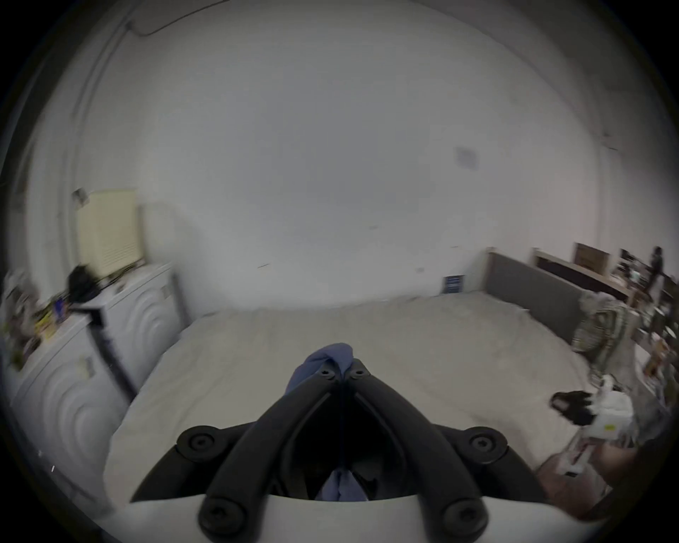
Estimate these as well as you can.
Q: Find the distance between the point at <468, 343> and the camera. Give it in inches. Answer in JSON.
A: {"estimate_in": 31}
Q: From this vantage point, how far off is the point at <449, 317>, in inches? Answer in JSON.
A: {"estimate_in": 40}
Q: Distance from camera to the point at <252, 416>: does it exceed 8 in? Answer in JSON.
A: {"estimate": true}
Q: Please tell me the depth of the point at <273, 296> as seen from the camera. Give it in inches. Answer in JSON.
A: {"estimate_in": 47}
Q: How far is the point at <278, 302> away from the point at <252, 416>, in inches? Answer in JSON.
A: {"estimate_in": 31}
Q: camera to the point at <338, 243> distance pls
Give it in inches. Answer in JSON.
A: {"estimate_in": 46}
